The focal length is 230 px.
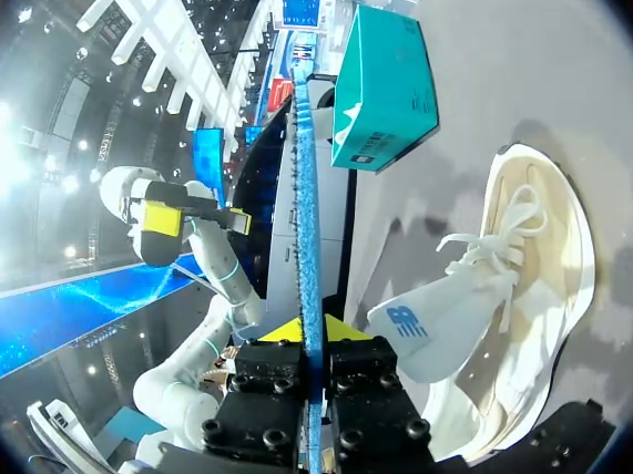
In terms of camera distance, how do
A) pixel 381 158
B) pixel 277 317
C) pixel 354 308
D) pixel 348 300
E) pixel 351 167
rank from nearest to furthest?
1. pixel 381 158
2. pixel 351 167
3. pixel 354 308
4. pixel 348 300
5. pixel 277 317

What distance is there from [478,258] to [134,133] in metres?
6.15

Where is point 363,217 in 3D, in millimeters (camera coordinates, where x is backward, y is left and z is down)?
(-809, -162, -68)

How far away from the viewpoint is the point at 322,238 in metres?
2.65

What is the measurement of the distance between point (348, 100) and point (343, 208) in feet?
6.56

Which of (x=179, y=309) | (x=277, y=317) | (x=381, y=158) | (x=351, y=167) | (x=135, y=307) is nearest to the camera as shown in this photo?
(x=381, y=158)

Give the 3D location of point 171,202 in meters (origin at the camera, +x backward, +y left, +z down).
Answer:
(-0.248, 0.179, -0.042)

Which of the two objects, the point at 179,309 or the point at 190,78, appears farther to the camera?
the point at 179,309

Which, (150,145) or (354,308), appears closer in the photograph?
(354,308)

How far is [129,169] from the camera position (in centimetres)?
27.5

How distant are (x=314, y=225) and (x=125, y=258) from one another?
241.44 inches

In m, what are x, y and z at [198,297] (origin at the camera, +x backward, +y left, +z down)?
(-6.239, 3.498, 1.818)

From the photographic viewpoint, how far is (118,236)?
3939 mm

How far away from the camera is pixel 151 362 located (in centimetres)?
499.0

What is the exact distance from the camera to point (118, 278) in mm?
3888

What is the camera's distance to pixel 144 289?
476.0 centimetres

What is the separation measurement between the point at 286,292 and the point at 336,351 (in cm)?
262.7

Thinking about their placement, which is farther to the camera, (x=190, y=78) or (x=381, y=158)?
(x=190, y=78)

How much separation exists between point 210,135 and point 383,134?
22.702 feet

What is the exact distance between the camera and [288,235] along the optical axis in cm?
260.0

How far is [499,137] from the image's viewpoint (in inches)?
7.54

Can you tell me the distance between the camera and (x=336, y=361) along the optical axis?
0.07 metres

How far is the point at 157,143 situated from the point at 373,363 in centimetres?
662.6
